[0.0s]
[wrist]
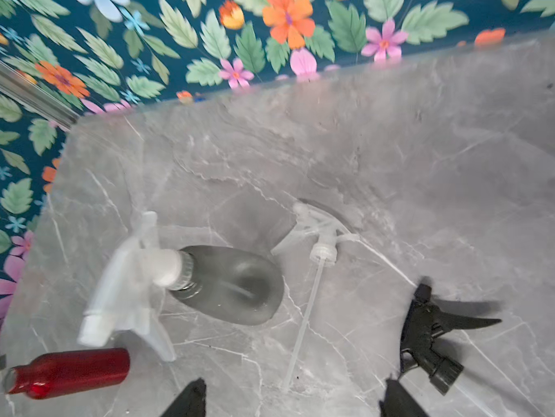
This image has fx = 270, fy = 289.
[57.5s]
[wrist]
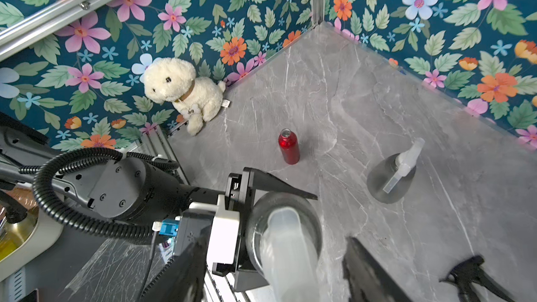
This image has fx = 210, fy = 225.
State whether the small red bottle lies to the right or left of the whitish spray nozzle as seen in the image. left
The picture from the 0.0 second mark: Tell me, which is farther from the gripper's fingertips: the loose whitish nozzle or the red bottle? the red bottle
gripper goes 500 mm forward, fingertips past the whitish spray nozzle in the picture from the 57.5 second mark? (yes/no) yes
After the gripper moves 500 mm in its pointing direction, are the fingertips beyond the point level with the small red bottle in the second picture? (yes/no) yes
